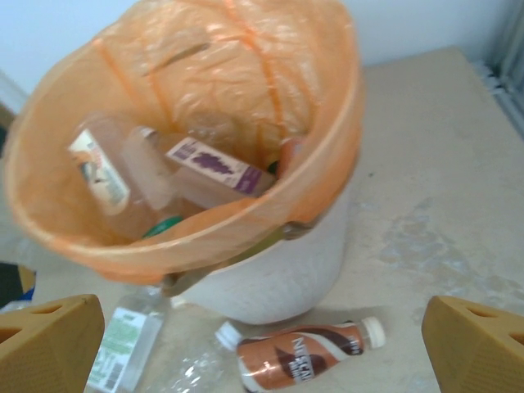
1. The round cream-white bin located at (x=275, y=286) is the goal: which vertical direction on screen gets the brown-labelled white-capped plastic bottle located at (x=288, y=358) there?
Up
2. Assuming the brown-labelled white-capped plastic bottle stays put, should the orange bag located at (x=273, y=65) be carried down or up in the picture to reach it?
Down
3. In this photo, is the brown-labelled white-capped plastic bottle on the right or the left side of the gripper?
Right
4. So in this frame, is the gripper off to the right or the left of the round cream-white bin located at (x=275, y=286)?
Left
